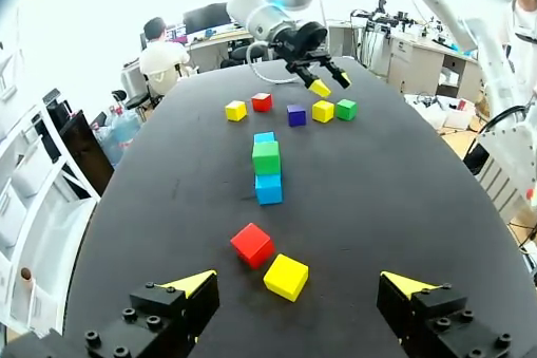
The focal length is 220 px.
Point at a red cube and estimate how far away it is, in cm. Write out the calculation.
Location: (252, 244)
Edge pixels: (240, 230), (265, 259)
Size in pixels = sqrt((265 - 240)**2 + (259 - 230)**2) = 38 px
Real size ~ 3.9 cm
Distance = focal length * real size / size in pixels = 220 * 3.9 / 38 = 22.6 cm
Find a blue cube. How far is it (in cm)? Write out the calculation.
Location: (267, 184)
Edge pixels: (267, 176), (269, 203)
Size in pixels = sqrt((269 - 267)**2 + (203 - 176)**2) = 27 px
Real size ~ 3.4 cm
Distance = focal length * real size / size in pixels = 220 * 3.4 / 27 = 27.7 cm
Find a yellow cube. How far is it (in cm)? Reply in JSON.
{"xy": [285, 278], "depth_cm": 19.1}
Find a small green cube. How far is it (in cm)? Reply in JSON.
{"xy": [346, 109], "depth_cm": 39.6}
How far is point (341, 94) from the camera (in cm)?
50.0
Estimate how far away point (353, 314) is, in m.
0.189
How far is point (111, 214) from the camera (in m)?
0.275
